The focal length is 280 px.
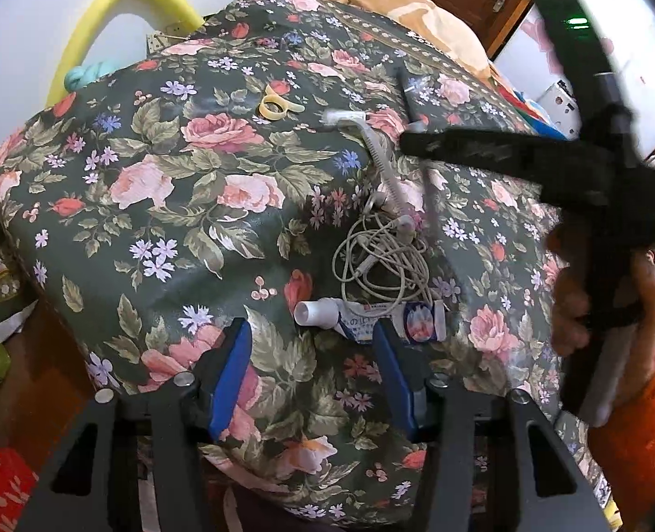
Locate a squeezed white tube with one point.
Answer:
(372, 320)

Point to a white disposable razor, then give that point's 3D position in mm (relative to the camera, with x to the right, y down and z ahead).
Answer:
(349, 119), at (19, -117, 205)

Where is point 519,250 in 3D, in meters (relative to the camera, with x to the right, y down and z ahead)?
(0.207, -0.014, 0.254)

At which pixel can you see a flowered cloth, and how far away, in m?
[183, 232], 0.121 m

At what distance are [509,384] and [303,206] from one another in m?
0.206

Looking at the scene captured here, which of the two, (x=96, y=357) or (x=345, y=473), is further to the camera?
(x=345, y=473)

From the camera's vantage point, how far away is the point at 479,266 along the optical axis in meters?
0.224

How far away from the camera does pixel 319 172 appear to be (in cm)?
16.7

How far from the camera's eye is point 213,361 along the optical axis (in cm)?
8.4

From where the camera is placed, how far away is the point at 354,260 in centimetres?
18.4

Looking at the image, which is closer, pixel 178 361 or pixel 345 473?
pixel 178 361

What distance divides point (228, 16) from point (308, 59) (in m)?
0.142

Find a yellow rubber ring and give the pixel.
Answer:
[273, 106]

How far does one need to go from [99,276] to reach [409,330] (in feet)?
0.569

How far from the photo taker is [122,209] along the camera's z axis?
12.1 centimetres

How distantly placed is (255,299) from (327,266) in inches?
2.27

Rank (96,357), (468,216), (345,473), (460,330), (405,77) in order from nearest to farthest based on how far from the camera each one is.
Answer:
(96,357), (345,473), (460,330), (468,216), (405,77)

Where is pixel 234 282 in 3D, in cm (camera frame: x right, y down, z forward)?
(-4.3, 0.8, 12.7)

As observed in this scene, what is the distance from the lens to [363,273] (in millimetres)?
180

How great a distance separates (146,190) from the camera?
0.130 metres

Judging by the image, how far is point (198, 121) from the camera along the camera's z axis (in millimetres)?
167
